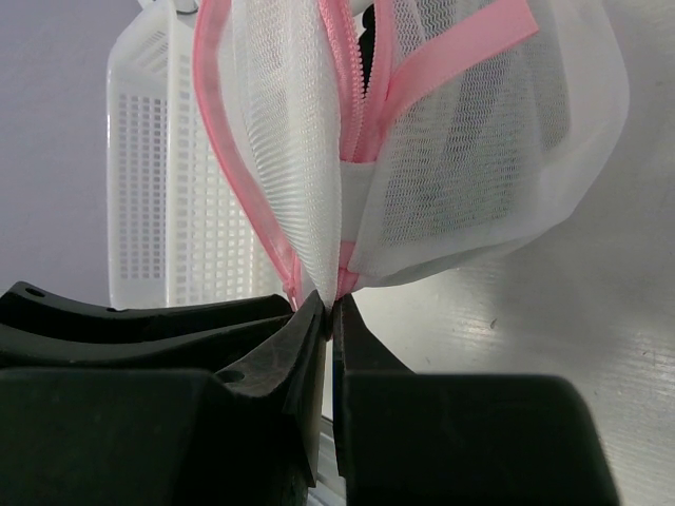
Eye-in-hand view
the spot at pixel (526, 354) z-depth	227 mm
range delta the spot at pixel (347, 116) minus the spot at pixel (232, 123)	-87 mm
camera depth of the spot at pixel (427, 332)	280 mm
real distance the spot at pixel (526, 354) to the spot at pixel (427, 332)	69 mm
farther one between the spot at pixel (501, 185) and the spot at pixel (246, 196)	the spot at pixel (246, 196)
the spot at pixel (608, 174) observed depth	194 mm
